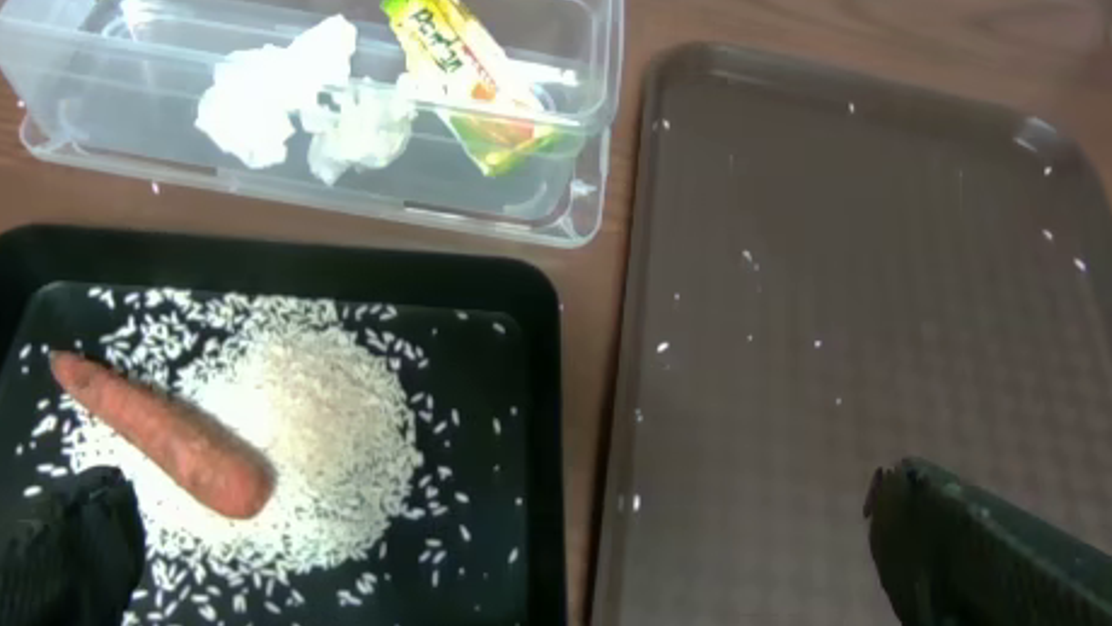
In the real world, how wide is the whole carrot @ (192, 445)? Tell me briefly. The width of the whole carrot @ (192, 445) is 2.5 cm.
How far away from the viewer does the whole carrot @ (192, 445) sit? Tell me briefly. From the lens, the whole carrot @ (192, 445) is about 33.5 cm away.
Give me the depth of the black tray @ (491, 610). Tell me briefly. The range from the camera to the black tray @ (491, 610) is 33.7 cm.
